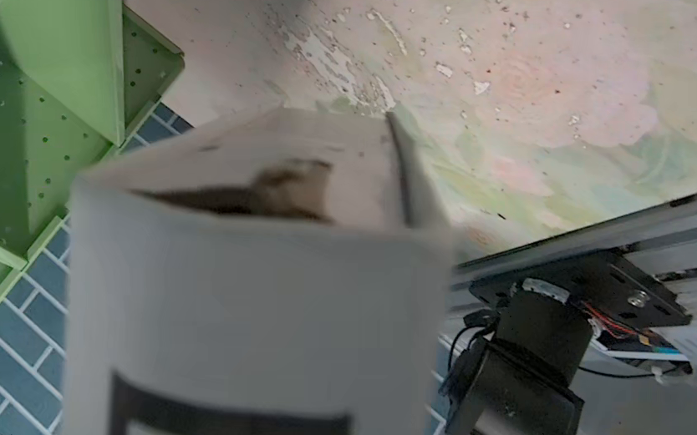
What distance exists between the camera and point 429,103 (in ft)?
1.459

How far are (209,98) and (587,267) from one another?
0.400m

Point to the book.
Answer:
(243,363)

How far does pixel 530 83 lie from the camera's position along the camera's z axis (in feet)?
1.247

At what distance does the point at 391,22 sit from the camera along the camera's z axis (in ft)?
1.288

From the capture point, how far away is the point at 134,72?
22.21 inches

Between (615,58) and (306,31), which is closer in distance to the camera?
(615,58)

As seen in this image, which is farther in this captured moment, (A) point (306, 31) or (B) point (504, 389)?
(B) point (504, 389)

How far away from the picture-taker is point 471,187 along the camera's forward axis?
0.509 meters

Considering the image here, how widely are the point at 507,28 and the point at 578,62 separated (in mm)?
39

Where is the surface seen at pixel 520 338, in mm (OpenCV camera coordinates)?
(128, 88, 533)

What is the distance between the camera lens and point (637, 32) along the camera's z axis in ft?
1.041

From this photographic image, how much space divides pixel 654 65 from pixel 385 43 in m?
0.153

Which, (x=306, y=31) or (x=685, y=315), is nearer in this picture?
(x=306, y=31)

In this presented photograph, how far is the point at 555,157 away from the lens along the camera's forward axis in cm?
42.8

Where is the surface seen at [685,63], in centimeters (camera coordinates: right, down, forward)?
(15.2, -7.2, 32.0)

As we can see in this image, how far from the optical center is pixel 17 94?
0.521m

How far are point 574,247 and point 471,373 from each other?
0.405ft
